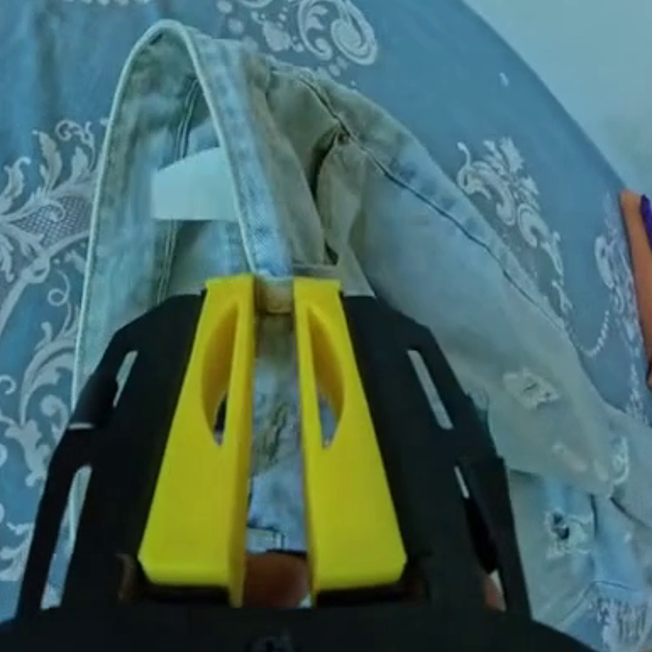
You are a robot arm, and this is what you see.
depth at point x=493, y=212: 0.531m
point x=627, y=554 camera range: 0.483m
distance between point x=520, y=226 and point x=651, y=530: 0.571m
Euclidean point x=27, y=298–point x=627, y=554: 0.659m
